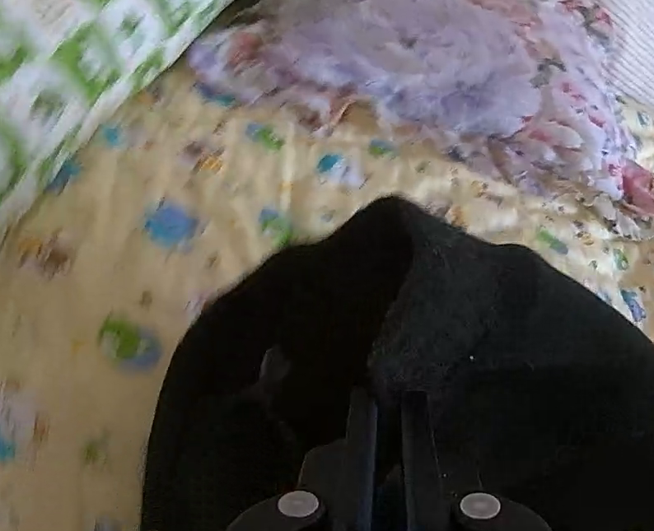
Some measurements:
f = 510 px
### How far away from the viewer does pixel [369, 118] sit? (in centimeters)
37.6 cm

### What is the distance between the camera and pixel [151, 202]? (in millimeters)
262 mm

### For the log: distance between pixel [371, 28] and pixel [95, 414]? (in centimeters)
34.0 cm

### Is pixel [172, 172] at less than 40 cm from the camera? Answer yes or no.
Yes

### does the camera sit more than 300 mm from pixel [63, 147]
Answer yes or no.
No

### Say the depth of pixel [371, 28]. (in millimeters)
377 mm

